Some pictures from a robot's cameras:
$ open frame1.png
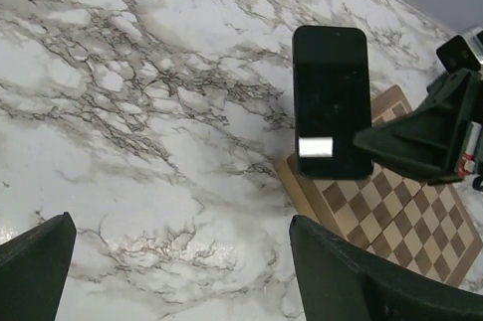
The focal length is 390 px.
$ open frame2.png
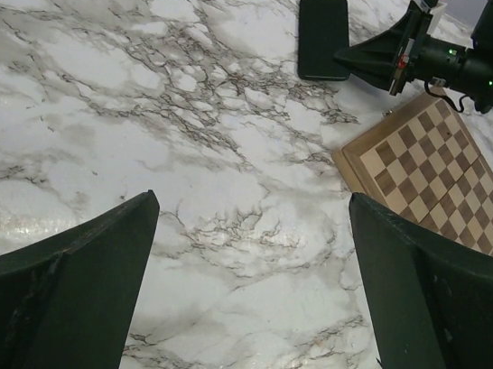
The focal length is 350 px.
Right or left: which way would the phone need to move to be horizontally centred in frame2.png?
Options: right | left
left
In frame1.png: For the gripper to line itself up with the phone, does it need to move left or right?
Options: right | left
right
